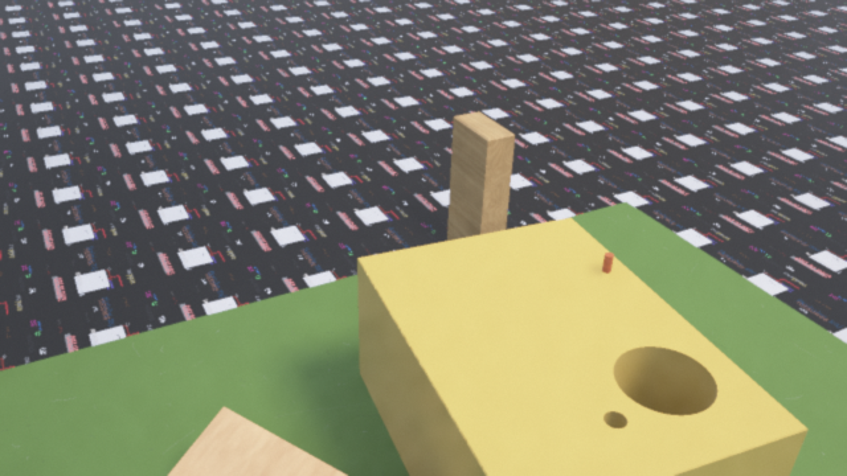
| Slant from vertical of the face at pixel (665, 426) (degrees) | 90 |
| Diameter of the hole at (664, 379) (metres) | 0.042 |
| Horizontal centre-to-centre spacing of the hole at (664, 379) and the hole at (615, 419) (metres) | 0.035 |
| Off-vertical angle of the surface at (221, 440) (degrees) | 70 |
